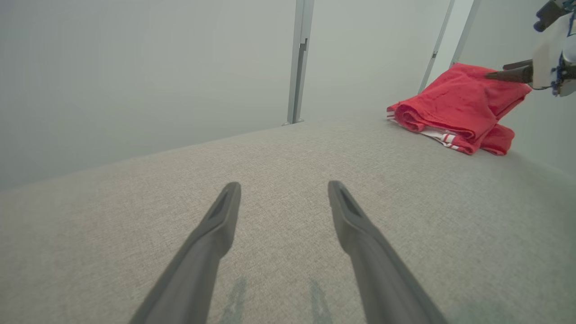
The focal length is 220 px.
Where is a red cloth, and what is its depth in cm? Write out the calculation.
Pixel: (462, 104)
Opposite edges: (447, 130), (474, 66)
Apparent span = √((474 - 447)² + (130 - 66)²) = 69 px
Real span ≈ 12.7 cm
Depth = focal length · real span / apparent span = 220 · 12.7 / 69 = 40.5 cm
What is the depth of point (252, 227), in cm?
18.2
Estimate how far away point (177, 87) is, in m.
0.55
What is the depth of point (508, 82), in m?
0.34
